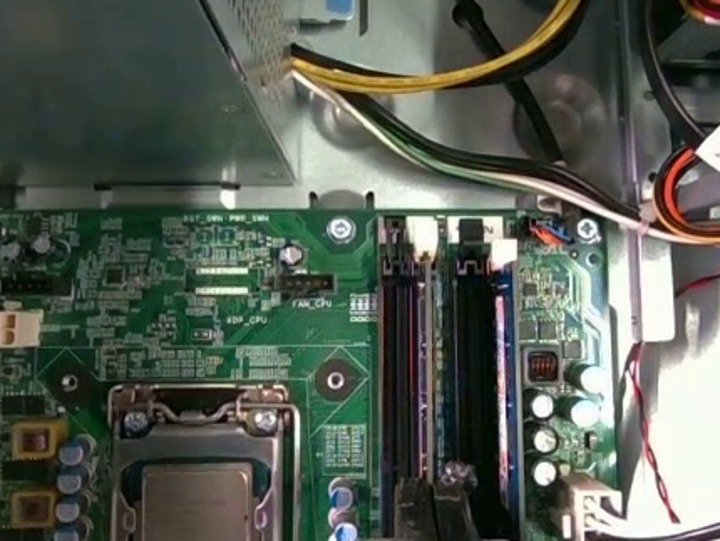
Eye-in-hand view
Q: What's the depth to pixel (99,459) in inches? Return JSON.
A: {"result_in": 7.4}
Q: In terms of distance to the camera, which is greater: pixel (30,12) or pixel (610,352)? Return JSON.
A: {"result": "pixel (610,352)"}
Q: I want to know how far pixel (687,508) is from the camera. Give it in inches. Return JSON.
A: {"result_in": 7.9}
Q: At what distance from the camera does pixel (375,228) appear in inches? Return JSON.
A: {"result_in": 7.7}
